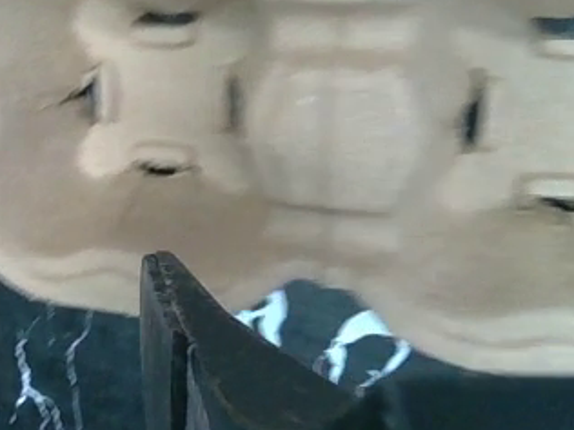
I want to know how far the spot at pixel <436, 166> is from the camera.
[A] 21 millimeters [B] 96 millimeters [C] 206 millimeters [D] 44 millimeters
[C]
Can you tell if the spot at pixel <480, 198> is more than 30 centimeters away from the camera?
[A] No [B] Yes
[A]
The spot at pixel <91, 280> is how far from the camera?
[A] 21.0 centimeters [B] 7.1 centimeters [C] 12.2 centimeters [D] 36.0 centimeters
[A]
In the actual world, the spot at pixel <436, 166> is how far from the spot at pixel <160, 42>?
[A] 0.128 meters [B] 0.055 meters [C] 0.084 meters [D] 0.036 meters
[C]
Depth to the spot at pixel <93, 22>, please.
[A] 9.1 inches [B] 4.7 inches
[A]
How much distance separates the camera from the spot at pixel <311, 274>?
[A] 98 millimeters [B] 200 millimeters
[B]
